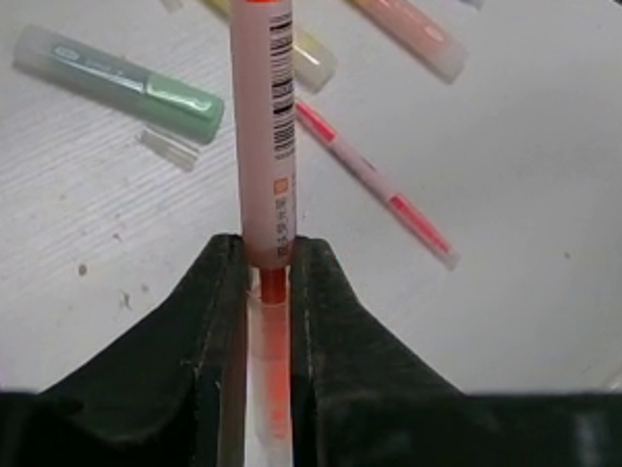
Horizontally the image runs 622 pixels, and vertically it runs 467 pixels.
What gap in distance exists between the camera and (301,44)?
484 millimetres

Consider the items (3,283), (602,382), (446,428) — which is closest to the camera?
(446,428)

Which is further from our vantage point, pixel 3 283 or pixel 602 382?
pixel 602 382

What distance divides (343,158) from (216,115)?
79 mm

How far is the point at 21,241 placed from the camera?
0.410 metres

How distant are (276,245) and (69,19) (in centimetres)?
35.9

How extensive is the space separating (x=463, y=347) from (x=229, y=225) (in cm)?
14.8

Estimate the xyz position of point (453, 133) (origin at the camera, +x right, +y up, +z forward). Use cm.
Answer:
(8.9, 6.3, 50.5)

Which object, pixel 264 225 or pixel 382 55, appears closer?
pixel 264 225

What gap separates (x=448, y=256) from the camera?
0.477 m

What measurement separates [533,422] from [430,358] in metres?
0.428

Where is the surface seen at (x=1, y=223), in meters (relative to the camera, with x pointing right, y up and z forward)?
(-0.157, 0.006, 0.410)

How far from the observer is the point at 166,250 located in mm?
431

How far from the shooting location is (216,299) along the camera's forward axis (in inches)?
4.27

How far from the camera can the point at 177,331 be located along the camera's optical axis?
3.85 inches

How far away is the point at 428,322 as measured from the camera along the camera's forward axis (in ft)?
1.514

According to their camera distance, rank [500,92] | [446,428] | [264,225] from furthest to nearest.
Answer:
1. [500,92]
2. [264,225]
3. [446,428]

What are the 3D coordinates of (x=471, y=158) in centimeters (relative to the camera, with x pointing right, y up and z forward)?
(10.0, 4.7, 50.3)

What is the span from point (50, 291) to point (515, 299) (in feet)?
0.855

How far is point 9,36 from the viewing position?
0.440m

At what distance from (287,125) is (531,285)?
38.1cm

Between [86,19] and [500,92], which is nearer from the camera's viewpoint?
[86,19]

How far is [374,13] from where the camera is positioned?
0.510 meters
